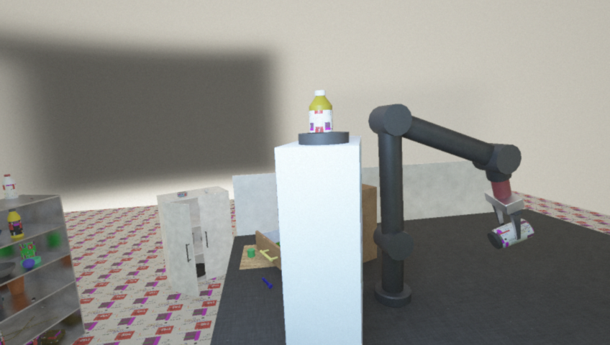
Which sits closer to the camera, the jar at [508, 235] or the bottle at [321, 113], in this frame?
the bottle

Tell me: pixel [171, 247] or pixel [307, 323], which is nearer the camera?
pixel [307, 323]

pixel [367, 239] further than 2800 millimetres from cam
no

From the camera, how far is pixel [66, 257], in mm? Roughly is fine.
around 2004 millimetres

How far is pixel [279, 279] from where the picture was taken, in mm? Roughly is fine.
around 1116 millimetres

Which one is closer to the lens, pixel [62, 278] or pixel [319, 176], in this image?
pixel [319, 176]

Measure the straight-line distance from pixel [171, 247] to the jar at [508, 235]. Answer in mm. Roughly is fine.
around 2400 millimetres

